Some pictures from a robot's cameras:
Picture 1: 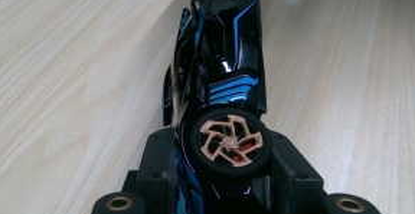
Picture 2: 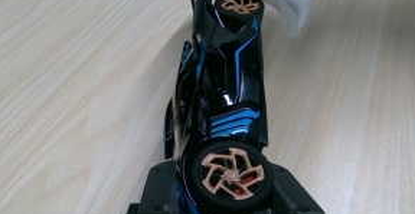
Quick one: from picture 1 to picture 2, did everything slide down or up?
Down.
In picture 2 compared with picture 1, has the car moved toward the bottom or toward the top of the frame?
Toward the bottom.
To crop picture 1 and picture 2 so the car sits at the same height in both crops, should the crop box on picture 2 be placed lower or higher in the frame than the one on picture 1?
Lower.
